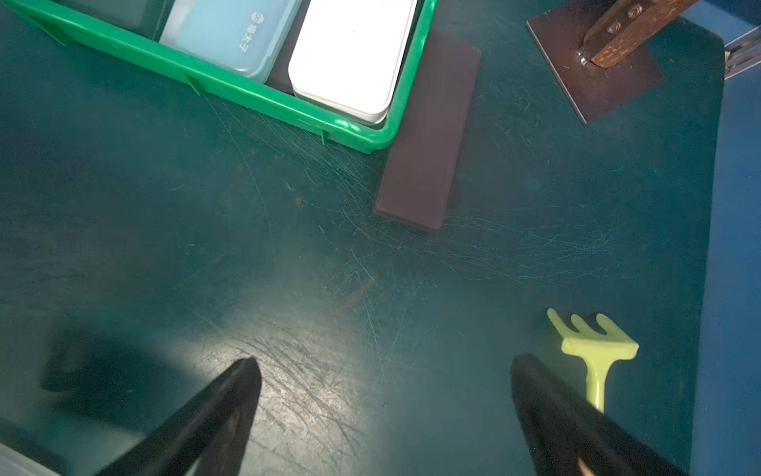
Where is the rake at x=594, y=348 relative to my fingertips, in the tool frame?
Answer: right 0.200 meters / down 0.119 meters / forward 0.116 meters
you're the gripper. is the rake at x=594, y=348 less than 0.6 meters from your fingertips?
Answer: yes
